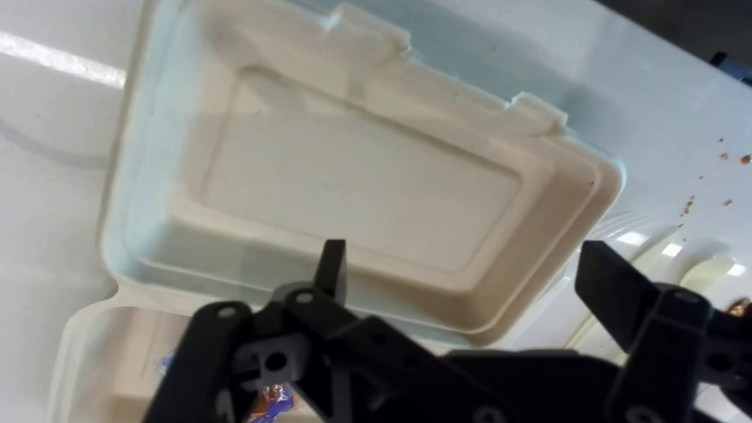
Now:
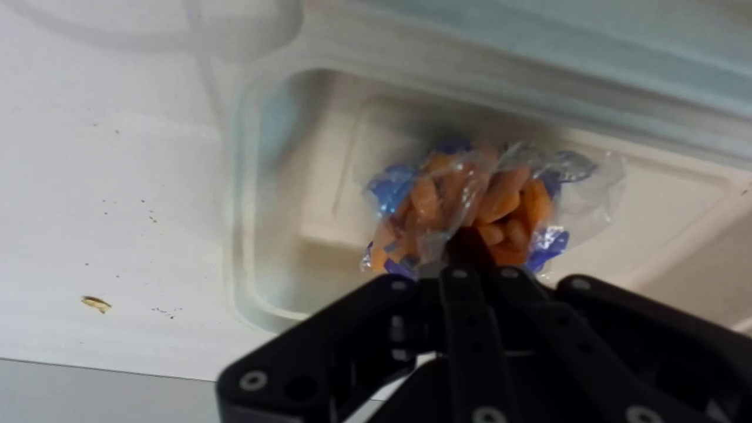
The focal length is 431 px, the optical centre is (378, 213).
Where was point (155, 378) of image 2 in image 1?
out of view
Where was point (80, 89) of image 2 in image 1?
out of view
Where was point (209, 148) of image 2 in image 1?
[40, 340]
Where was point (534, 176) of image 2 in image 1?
hidden
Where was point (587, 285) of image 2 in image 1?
on the gripper
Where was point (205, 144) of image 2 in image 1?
[37, 337]
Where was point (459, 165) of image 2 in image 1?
hidden
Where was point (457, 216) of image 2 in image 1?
hidden
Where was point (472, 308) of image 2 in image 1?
on the gripper
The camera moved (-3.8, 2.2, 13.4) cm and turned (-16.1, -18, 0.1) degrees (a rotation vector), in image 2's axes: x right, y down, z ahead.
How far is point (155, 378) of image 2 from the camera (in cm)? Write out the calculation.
In image 1: out of view, so can't triangulate
Depth by eye ≈ 40.6 cm
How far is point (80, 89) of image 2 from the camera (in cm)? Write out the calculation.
In image 1: out of view, so can't triangulate
Depth by eye ≈ 16.4 cm
